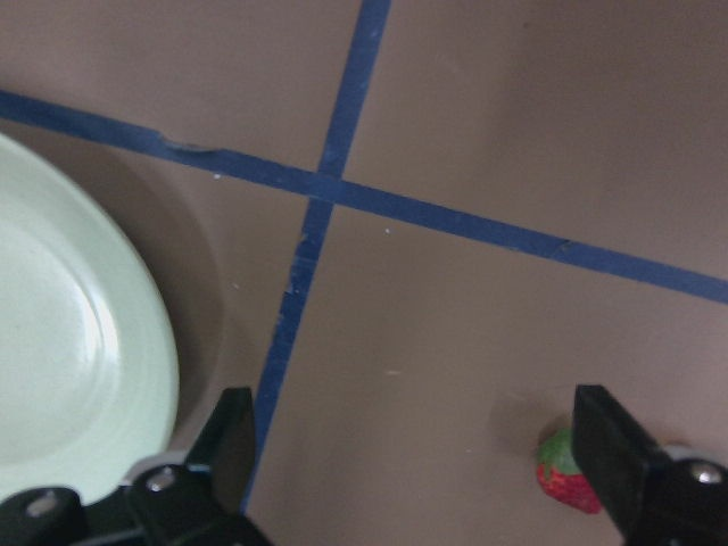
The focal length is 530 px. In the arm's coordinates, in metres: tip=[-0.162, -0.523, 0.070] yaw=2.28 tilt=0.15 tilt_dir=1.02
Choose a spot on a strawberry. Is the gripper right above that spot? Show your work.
Strawberry: pixel (562, 480)
Where the gripper would land: (395, 306)
Gap right in the picture: about 0.070 m
Gap up in the picture: about -0.075 m
Picture right, in the arm's axes = (cos(yaw), sin(yaw)) = (cos(2.28), sin(2.28)) = (-0.651, 0.759)
Picture up, in the arm's axes = (-sin(yaw), cos(yaw)) = (-0.759, -0.651)
Move = gap right * picture right + gap up * picture up = 0.070 * (-0.651, 0.759) + (-0.075) * (-0.759, -0.651) = (0.011, 0.102) m
New position = tip + move = (-0.162, -0.523) + (0.011, 0.102) = (-0.151, -0.421) m
Distance to move = sqrt(0.011^2 + 0.102^2) = 0.103 m
Lined up (within 0.02 m)? 0.103 >= 0.02, so no
